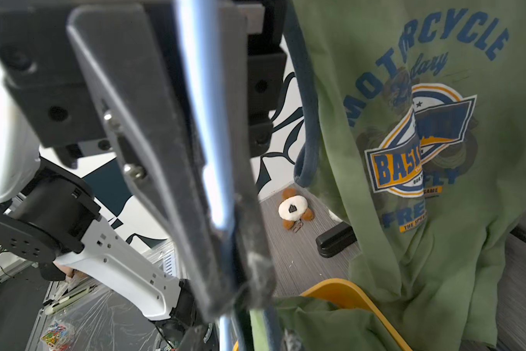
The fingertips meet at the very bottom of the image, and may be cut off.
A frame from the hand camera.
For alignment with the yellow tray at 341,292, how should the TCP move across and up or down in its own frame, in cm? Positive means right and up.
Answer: [+15.3, -24.9]
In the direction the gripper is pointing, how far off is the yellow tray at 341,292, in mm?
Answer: 261
